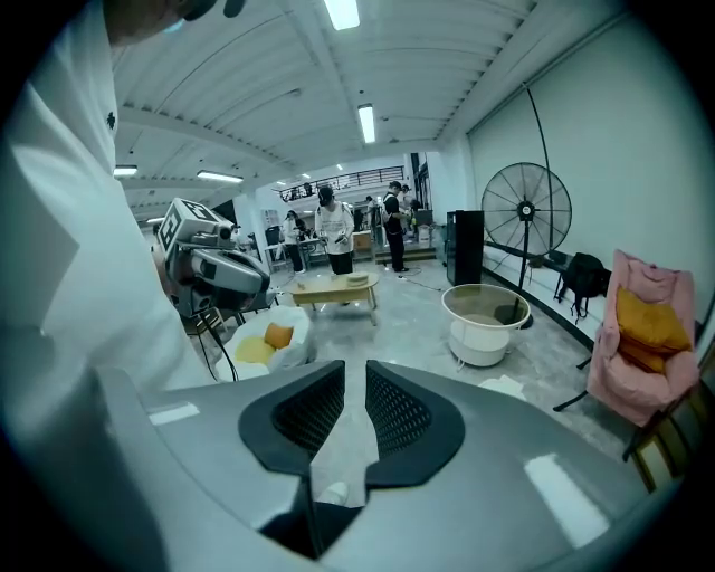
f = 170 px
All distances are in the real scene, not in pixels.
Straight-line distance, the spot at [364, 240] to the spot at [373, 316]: 2.81m.
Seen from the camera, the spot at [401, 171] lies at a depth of 4.80m.
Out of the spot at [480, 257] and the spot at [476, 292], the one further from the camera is the spot at [480, 257].
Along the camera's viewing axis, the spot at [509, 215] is 1.14m out.
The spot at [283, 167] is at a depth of 3.68m.
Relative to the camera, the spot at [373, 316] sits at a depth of 1.81m.
